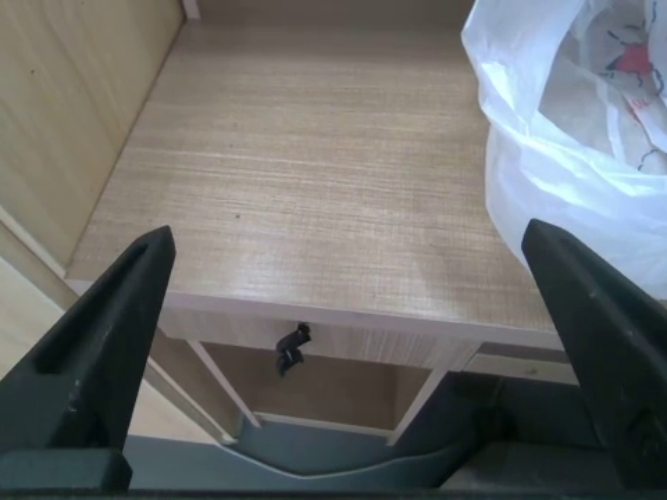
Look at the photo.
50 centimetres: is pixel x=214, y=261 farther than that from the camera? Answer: No.
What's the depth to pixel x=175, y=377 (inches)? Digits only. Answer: 21
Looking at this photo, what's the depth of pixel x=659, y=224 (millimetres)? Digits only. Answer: 227
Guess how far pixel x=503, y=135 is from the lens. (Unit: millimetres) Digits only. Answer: 252
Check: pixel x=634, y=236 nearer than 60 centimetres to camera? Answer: Yes.
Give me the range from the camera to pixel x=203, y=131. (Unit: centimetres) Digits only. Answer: 38
